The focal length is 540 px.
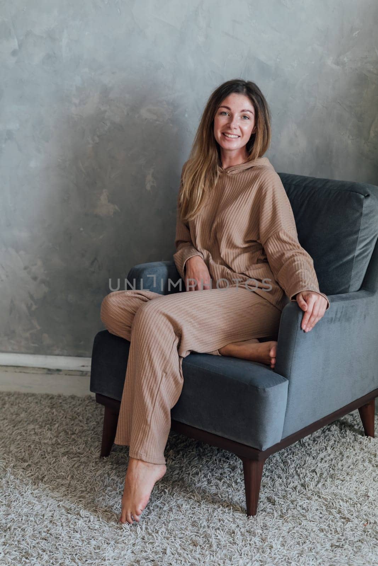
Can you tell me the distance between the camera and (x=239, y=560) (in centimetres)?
138

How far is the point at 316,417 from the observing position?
5.58ft

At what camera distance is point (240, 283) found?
74.0 inches

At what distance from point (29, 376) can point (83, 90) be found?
1.33 metres

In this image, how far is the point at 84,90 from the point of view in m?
2.37

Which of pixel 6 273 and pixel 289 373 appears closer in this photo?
pixel 289 373

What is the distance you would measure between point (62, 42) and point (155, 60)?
1.35 ft

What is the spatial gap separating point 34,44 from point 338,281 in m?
1.63

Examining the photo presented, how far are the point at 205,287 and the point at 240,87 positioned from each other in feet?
2.42

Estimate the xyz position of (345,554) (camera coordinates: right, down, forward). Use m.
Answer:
(0.40, 0.70, 1.41)

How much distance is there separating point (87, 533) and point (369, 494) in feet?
2.82

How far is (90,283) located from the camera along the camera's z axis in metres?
2.54

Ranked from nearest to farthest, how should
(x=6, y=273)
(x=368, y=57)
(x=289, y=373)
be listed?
(x=289, y=373) < (x=368, y=57) < (x=6, y=273)

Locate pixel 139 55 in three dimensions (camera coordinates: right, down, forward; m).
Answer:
(-0.21, -0.97, 2.31)

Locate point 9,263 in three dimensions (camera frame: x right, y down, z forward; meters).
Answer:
(-0.84, -0.09, 2.56)

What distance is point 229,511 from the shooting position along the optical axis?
5.18ft

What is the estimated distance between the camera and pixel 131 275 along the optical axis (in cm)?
196

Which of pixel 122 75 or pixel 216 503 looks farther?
pixel 122 75

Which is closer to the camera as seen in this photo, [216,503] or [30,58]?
[216,503]

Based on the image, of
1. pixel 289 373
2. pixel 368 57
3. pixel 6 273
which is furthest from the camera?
pixel 6 273

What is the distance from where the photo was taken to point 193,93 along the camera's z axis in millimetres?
2326

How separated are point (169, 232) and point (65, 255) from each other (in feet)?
1.63

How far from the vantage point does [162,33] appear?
228 centimetres
